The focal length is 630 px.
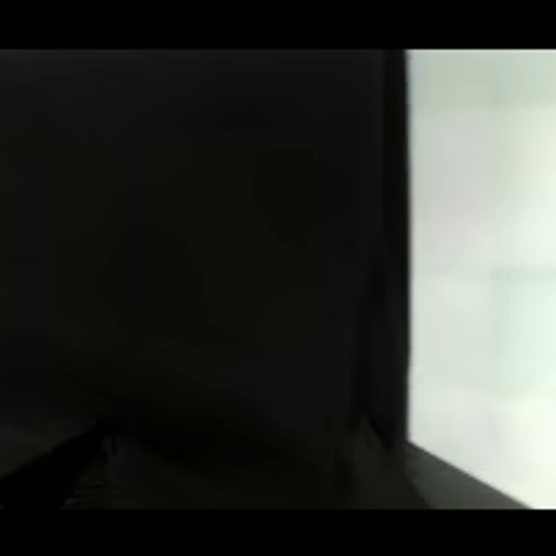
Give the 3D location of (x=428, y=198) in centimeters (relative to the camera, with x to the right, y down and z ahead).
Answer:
(4.2, -2.2, 18.3)

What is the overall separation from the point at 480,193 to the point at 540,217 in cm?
1.7

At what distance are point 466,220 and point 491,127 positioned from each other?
26 mm

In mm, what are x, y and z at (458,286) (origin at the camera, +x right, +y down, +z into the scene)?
(54, 3, 194)

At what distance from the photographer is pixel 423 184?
0.18 metres

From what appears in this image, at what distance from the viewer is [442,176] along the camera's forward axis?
180mm

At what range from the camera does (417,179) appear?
18.2cm

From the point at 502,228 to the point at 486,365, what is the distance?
0.05 m

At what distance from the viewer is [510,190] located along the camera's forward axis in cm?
17.7

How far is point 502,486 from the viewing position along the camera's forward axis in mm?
214

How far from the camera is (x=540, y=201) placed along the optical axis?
6.88 inches

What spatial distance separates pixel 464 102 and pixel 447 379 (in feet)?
0.28

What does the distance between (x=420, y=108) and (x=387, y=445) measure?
0.09 metres

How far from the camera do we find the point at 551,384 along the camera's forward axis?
19.4 cm

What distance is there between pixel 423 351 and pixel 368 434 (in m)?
0.04

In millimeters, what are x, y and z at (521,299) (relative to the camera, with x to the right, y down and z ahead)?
(70, 7, 187)

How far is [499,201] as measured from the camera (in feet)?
0.59

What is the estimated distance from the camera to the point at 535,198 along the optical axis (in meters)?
0.17
